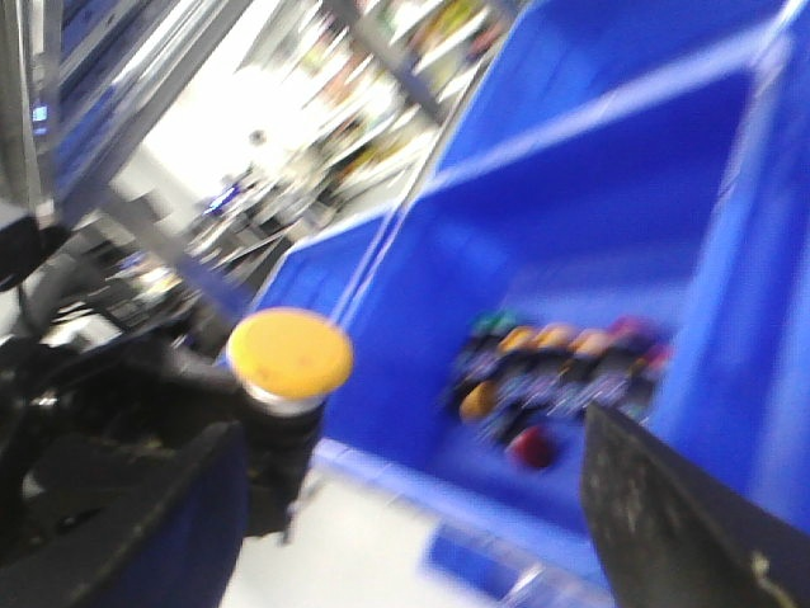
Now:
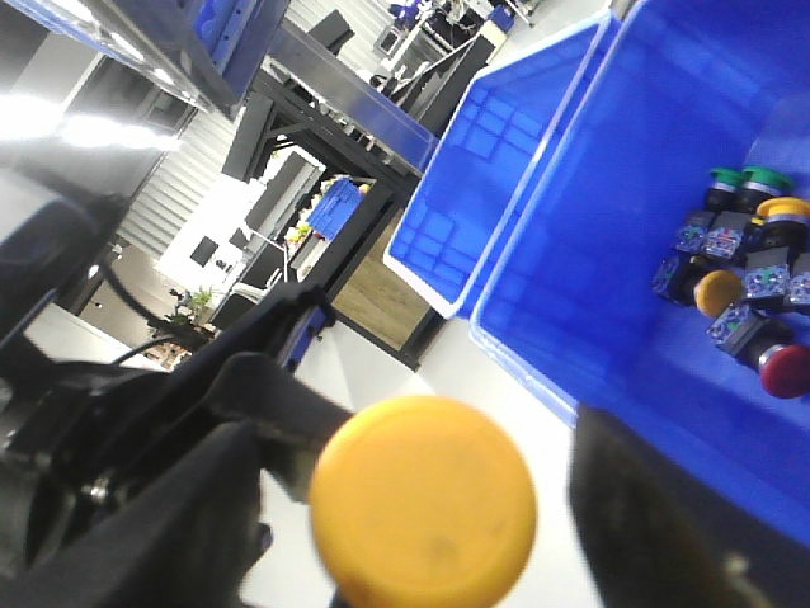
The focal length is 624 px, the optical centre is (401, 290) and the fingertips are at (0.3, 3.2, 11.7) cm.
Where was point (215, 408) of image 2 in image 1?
[130, 359]
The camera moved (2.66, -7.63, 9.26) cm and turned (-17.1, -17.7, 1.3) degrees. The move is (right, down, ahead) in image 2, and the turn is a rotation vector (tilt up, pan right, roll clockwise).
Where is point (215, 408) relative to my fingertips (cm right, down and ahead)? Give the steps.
Match in image 1: (130, 359)
Lens distortion: small
Corrected for the turn = (130, 359) rotated by (17.1, 17.7, -1.3) degrees = (337, 175)
Disparity in y = 175 − 408 = -233 px
Pixels from centre = 175 − 290 = -115 px
Depth = (focal length × move down − pixels from centre × move ahead) ÷ disparity = (624 × (-7.63) − (-115) × 9.26) ÷ (-233) = (-4761.12 − (-1064.9)) ÷ (-233) = -3696.22 ÷ (-233) = 15.9 cm
Right of the camera = (x − centre x) × depth ÷ focal length = (215 − 401) × 15.9 ÷ 624 = -4.7 cm
Down from the camera = (y − centre y) × depth ÷ focal length = (408 − 290) × 15.9 ÷ 624 = 3.0 cm
From the fingertips = (right, down, depth) − fingertips = (-4.7, 3.0, 15.9) − (0.3, 3.2, 11.7) = (-5.0, -0.2, 4.2) cm
Between the fingers? no
